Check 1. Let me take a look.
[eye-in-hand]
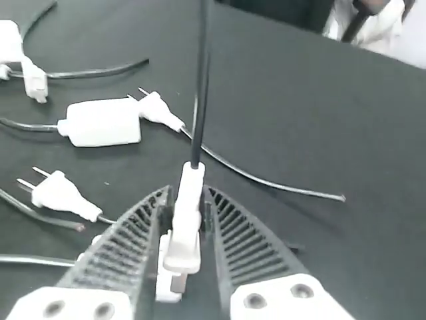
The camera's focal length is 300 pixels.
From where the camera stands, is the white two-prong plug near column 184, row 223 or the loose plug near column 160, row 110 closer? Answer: Comparing how far the white two-prong plug near column 184, row 223 and the loose plug near column 160, row 110 are from the camera, the nearer is the white two-prong plug.
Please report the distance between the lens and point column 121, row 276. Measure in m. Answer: The scene depth at point column 121, row 276 is 0.086 meters.
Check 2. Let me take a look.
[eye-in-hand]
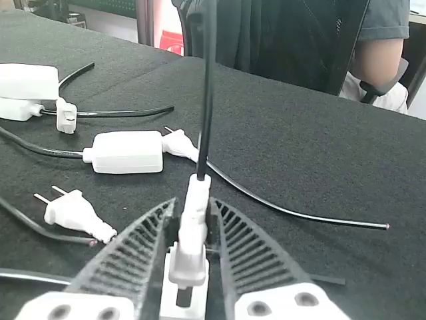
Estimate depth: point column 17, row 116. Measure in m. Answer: Looking through the camera, point column 17, row 116 is about 0.241 meters away.
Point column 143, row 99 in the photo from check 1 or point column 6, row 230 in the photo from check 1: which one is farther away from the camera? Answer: Of point column 143, row 99 in the photo from check 1 and point column 6, row 230 in the photo from check 1, the camera is farther from point column 143, row 99 in the photo from check 1.
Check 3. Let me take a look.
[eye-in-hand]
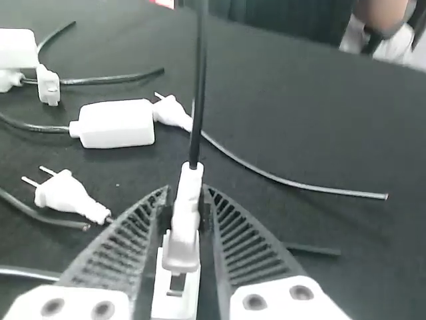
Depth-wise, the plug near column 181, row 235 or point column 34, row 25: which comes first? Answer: Comparing the plug near column 181, row 235 with point column 34, row 25, the nearer to the camera is the plug near column 181, row 235.
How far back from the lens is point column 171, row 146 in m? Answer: The estimated depth of point column 171, row 146 from the camera is 0.200 meters.
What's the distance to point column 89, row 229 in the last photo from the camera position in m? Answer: The estimated depth of point column 89, row 229 in the last photo from the camera is 0.158 meters.
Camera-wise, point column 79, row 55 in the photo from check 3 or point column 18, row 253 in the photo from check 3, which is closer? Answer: Weighing point column 79, row 55 in the photo from check 3 against point column 18, row 253 in the photo from check 3 for camera distance, the nearer is point column 18, row 253 in the photo from check 3.
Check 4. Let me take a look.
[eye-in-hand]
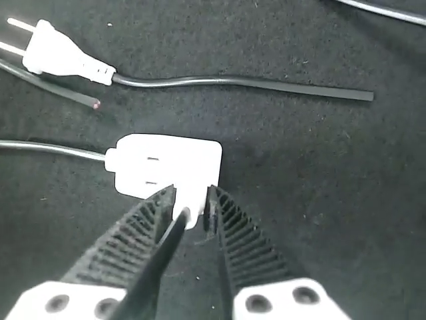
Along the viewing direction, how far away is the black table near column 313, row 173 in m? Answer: Relative to the camera, the black table near column 313, row 173 sits at a depth of 0.154 meters.
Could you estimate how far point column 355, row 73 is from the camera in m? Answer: The camera sees point column 355, row 73 at a depth of 0.144 meters.
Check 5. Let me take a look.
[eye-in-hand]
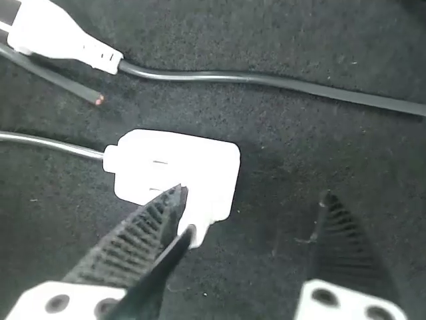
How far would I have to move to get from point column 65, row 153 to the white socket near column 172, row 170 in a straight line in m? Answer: The distance separating point column 65, row 153 and the white socket near column 172, row 170 is roughly 0.046 meters.
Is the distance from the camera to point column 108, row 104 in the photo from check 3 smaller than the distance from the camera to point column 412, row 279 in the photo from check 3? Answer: no
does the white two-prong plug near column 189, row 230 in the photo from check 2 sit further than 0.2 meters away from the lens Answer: no
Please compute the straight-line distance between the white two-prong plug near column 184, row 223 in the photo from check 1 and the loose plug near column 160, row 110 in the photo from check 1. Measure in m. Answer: The estimated distance from the loose plug near column 160, row 110 in the photo from check 1 to the white two-prong plug near column 184, row 223 in the photo from check 1 is 0.125 meters.
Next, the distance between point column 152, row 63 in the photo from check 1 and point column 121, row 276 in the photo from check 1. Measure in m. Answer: As the crow flies, point column 152, row 63 in the photo from check 1 to point column 121, row 276 in the photo from check 1 is 0.222 meters.
